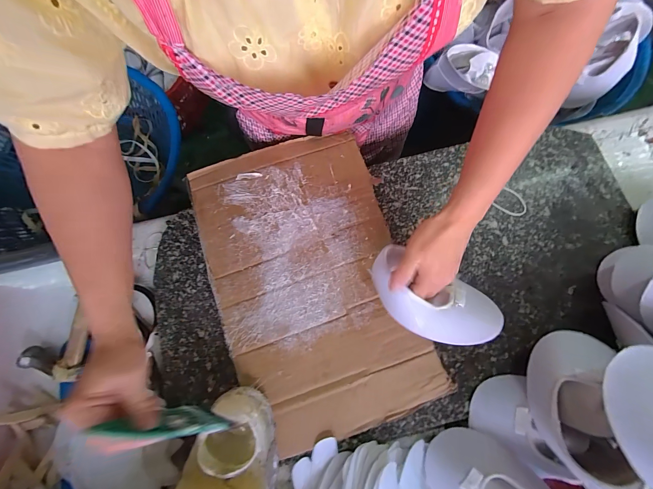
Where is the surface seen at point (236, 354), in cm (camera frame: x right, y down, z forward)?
(-12.4, 15.1, 38.7)

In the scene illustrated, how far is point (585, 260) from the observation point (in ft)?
1.366

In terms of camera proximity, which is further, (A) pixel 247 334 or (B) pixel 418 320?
(A) pixel 247 334

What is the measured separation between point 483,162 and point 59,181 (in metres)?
0.395

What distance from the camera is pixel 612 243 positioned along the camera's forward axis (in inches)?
16.41

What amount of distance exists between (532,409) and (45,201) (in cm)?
56.1

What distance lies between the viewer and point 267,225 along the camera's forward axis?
428 millimetres

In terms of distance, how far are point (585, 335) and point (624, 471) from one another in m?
0.146

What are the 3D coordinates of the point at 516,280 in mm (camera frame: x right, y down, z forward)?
(276, 53, 412)

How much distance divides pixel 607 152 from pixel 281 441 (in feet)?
2.195

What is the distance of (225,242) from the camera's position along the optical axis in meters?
0.423

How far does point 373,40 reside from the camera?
0.699ft

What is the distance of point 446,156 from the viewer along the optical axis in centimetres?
46.0

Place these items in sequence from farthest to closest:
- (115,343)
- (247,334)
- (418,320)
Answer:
(247,334) > (418,320) > (115,343)

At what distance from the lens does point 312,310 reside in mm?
397

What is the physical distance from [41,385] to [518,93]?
2.217ft

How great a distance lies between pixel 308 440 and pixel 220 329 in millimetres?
189

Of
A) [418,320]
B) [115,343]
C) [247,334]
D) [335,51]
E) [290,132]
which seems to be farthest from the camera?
[290,132]

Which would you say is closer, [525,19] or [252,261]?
[525,19]

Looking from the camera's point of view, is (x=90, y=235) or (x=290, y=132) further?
(x=290, y=132)

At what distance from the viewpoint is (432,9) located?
0.190 meters

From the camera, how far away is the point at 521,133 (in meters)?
0.257

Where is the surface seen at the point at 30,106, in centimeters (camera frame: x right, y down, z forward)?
(-20.7, -9.7, 19.7)
